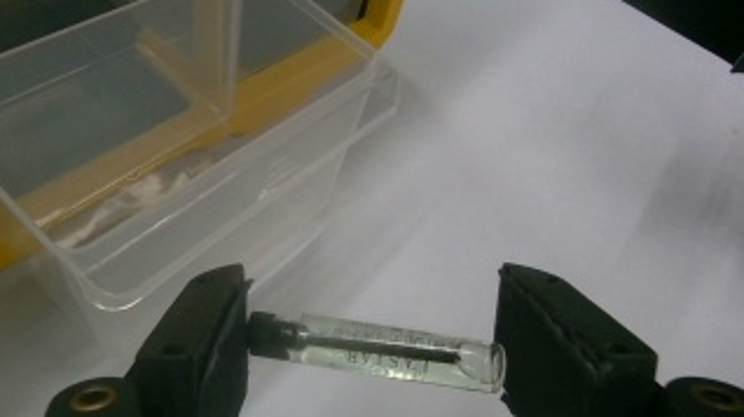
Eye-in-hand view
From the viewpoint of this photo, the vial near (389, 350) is 8.7 cm away.
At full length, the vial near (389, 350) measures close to 4.4 cm.
